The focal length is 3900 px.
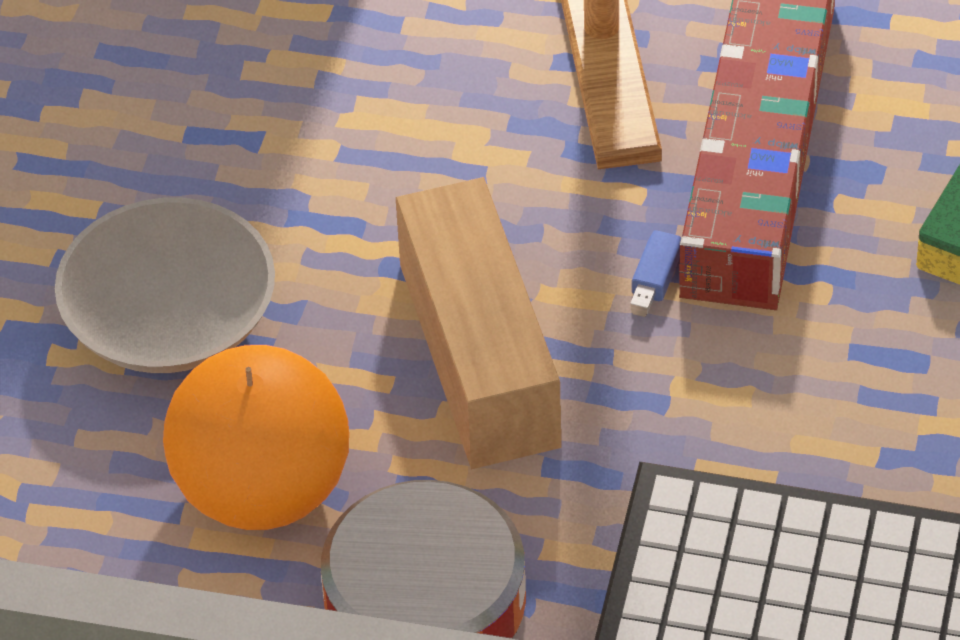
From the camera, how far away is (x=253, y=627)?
1314 mm

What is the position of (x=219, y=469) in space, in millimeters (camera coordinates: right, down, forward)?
(-109, 62, 1623)

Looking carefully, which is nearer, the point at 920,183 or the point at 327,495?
the point at 327,495

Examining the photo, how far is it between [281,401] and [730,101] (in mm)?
278

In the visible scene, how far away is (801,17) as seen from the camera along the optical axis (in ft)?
5.912

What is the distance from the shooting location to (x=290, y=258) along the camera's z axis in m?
1.769

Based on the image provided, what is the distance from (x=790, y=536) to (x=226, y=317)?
0.919 ft

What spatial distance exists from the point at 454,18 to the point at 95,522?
33.3 centimetres

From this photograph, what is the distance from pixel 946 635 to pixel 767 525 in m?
0.091

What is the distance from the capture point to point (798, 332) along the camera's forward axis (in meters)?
1.733

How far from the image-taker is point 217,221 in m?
1.752

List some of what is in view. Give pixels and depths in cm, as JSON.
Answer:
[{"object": "block", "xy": [479, 323], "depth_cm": 167.9}, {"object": "bowl", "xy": [165, 284], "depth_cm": 175.6}]

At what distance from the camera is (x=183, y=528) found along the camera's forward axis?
167.4 centimetres

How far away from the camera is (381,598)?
1.605m

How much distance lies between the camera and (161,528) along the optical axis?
1.674 m

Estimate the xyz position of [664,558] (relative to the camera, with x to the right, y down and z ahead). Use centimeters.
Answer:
(7.7, 10.0, 163.6)

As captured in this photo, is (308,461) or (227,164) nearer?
(308,461)
